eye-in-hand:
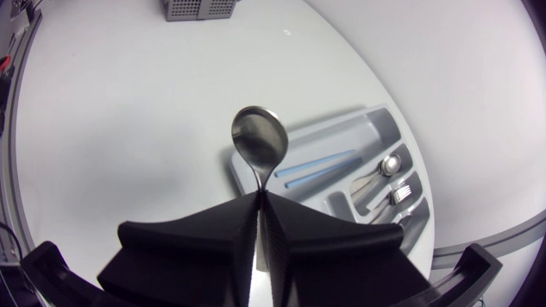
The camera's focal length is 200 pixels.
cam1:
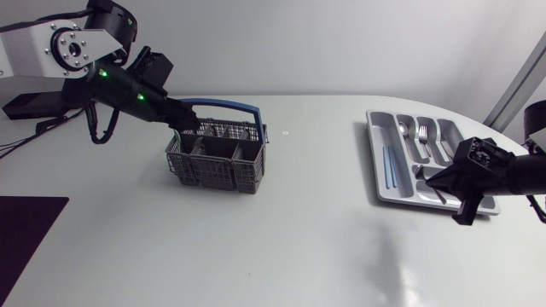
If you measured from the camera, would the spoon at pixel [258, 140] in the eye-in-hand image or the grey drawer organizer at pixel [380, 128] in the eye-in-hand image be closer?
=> The spoon.
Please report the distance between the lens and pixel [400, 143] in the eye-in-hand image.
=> 340 millimetres.
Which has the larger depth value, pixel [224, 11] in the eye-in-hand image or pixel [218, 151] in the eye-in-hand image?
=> Pixel [224, 11] in the eye-in-hand image.
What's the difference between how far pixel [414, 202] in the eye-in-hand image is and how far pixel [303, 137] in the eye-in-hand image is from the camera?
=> 56 millimetres.
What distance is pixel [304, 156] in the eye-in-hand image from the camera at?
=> 291 millimetres.
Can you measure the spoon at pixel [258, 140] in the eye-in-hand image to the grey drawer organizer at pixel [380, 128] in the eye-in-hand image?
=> 387 millimetres.
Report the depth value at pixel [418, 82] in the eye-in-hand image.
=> 458 millimetres.
